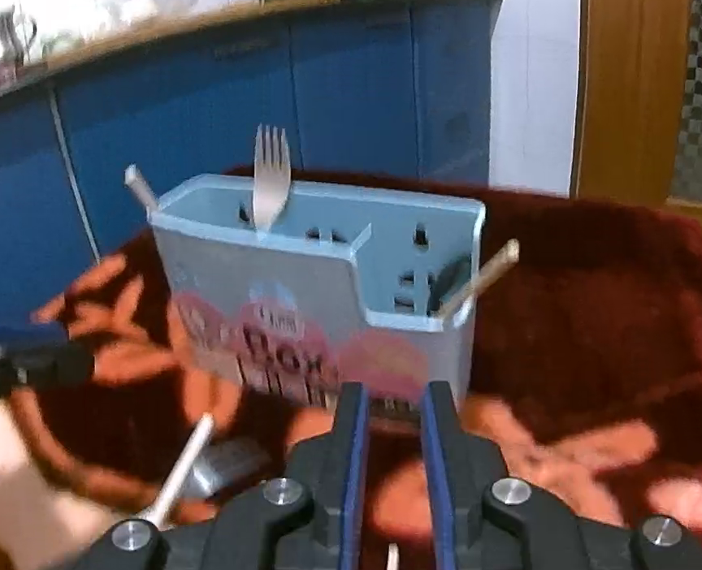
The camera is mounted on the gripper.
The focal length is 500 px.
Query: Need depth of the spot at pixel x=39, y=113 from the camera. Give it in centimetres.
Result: 61.1 centimetres
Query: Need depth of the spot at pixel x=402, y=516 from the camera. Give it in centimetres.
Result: 22.4 centimetres
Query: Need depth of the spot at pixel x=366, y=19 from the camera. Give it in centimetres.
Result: 99.3 centimetres
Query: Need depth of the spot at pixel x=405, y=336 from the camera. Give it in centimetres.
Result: 24.0 centimetres
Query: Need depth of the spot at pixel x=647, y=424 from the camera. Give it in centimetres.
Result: 25.2 centimetres
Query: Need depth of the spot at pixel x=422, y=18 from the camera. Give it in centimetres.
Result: 111.5 centimetres
